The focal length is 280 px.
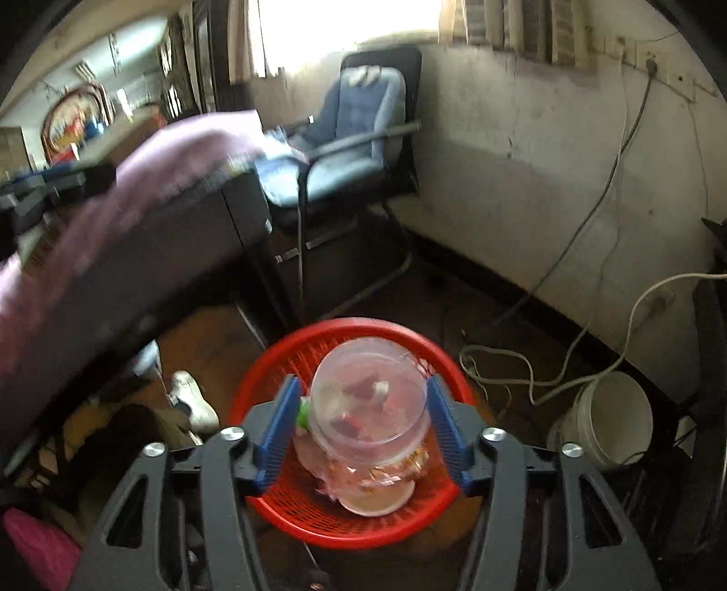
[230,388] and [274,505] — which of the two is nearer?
[274,505]

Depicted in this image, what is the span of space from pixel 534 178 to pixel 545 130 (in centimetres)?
15.4

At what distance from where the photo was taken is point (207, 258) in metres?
0.23

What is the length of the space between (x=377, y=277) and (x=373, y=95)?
68.1 centimetres

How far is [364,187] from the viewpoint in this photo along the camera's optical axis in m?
0.74

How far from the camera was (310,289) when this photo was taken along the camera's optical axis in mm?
1091

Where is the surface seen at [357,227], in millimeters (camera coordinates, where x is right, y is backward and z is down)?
(-42, -1333, -396)

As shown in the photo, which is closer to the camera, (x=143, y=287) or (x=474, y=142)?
(x=143, y=287)

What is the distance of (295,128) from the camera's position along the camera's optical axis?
93.1cm

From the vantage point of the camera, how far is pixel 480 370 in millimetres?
821

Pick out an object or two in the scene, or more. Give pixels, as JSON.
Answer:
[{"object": "white plastic bucket", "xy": [609, 418]}, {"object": "round red plastic mesh basket", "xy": [346, 523]}, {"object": "clear crumpled plastic cup", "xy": [370, 405]}]

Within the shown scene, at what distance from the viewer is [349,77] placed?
0.70 metres

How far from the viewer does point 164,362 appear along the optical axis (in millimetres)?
915

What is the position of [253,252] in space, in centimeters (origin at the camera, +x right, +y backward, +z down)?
(-11.7, -27.2, -5.8)

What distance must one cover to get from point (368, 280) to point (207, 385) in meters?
0.73

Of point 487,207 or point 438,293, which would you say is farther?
point 438,293

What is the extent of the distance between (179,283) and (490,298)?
1009mm

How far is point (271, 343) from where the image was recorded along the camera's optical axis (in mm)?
400
